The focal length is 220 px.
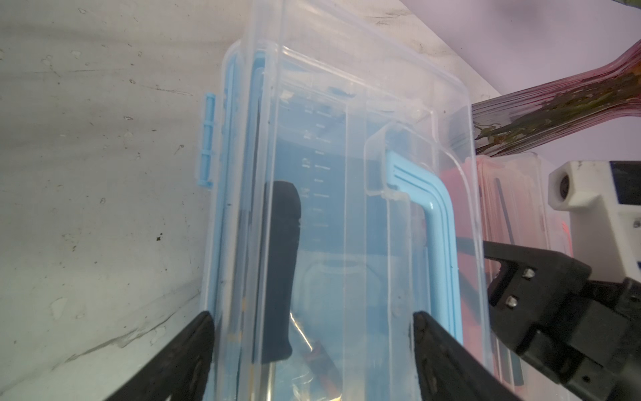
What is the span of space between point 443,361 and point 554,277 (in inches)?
5.64

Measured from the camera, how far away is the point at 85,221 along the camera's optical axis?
14.0cm

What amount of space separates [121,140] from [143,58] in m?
0.06

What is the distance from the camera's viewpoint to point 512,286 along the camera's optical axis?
0.555 ft

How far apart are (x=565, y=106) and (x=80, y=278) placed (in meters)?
0.53

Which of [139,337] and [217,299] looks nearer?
[217,299]

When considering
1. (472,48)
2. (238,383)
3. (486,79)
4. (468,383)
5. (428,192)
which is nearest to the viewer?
(468,383)

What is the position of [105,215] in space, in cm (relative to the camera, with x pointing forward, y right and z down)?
(14.6, -13.7, 1.1)

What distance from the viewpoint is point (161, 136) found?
0.17 meters

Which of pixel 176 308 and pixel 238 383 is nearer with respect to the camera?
pixel 238 383

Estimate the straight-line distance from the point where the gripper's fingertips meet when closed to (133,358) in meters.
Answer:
0.14

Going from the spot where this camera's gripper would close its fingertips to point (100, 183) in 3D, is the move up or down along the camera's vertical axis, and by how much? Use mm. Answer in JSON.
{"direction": "up", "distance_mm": 59}

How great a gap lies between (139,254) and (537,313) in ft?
0.90

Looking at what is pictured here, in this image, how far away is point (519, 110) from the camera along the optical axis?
336 mm

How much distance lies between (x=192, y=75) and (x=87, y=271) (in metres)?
0.15

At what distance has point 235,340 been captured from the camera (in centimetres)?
9.5

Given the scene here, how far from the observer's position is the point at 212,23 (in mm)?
197

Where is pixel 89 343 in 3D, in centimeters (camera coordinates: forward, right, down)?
(13.5, -13.7, 8.2)

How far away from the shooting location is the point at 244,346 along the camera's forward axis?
9.6 cm

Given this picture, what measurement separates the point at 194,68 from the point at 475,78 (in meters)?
0.57

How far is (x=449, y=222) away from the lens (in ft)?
0.45

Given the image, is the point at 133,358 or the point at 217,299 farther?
the point at 133,358

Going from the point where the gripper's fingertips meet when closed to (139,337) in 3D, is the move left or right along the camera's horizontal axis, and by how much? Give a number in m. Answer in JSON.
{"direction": "left", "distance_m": 0.116}

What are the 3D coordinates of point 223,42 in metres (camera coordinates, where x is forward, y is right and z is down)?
(0.201, -0.083, -0.129)

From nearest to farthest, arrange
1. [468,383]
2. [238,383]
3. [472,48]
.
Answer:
1. [468,383]
2. [238,383]
3. [472,48]

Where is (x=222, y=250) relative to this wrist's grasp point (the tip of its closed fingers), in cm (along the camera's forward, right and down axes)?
(1.0, -4.4, -2.7)

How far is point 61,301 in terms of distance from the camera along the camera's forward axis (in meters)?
0.13
